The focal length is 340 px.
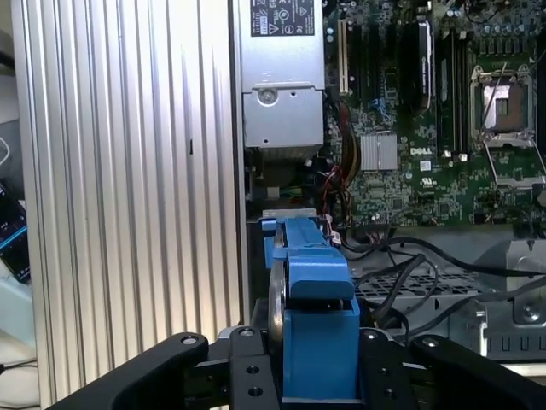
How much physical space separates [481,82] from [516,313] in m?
0.27

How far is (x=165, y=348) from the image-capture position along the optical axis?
0.342ft

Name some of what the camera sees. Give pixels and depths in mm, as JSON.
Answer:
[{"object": "disk", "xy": [313, 283], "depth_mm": 108}]

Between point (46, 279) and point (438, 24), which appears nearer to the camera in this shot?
point (438, 24)

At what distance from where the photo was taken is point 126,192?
0.42 metres

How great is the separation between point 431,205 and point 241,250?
0.27m

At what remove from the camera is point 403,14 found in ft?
1.32

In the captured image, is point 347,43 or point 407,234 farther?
point 407,234

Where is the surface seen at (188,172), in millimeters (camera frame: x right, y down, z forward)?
(-106, -47, 429)

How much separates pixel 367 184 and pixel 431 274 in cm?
14.1

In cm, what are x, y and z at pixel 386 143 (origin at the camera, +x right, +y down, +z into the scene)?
(13.7, -7.9, 40.5)

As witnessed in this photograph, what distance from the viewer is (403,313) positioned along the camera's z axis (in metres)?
0.34

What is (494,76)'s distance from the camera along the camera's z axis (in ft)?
1.33

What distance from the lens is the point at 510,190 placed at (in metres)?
0.41

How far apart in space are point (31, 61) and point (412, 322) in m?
0.54

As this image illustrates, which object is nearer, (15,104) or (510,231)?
(510,231)

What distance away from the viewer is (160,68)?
1.389 feet

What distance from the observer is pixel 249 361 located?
0.322ft
